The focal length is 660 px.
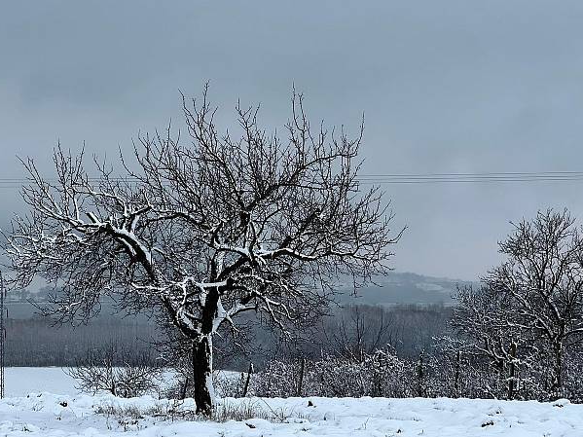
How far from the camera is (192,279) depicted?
44.8 feet

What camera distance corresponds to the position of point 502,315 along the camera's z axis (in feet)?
129

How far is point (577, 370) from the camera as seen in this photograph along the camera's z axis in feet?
85.8

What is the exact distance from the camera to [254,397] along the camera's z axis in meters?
19.2

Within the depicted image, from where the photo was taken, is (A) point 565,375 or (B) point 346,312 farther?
(B) point 346,312

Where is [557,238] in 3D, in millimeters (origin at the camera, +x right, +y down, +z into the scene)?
(15151, 1168, 38197)

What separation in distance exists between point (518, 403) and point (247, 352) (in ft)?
22.2

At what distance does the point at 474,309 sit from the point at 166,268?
29.9 metres

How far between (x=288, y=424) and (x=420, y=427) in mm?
2638

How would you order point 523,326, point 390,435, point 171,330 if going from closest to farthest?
1. point 390,435
2. point 171,330
3. point 523,326

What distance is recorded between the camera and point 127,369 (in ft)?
127

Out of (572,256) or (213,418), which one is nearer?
(213,418)

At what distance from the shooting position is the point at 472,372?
31303 millimetres

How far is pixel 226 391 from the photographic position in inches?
1436

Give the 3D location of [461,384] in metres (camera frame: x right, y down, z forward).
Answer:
(7.74, 7.58, 30.33)

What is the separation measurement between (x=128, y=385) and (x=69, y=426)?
22.6 metres

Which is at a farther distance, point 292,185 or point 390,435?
point 292,185

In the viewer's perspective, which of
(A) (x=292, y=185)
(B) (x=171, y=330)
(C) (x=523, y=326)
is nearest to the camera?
(A) (x=292, y=185)

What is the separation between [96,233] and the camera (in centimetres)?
1457

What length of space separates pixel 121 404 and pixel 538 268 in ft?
91.8

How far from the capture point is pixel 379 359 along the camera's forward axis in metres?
38.1

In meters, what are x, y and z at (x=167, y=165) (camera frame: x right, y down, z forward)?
(-2.71, -1.15, 14.42)

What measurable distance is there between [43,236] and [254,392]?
3464cm
